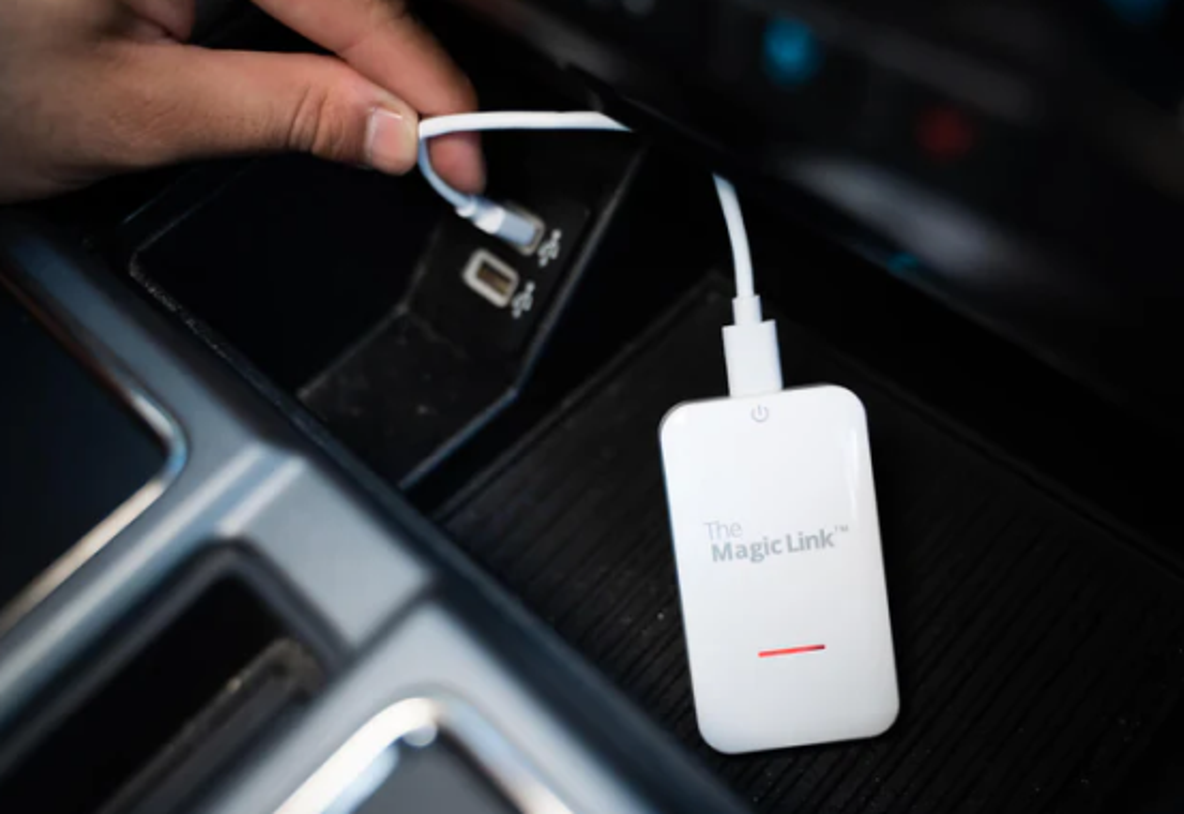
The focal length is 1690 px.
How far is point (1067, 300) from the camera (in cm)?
26.5
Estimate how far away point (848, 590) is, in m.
0.332
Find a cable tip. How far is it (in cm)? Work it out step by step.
Position in the image: (752, 358)
Edge pixels: (737, 300), (754, 395)
Size in pixels = √((754 − 737)² + (395 − 300)²) = 97 px
Real size ≈ 1.9 cm
Depth = focal length × real size / size in pixels = 1690 × 1.9 / 97 = 33.1 cm
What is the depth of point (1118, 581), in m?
0.371
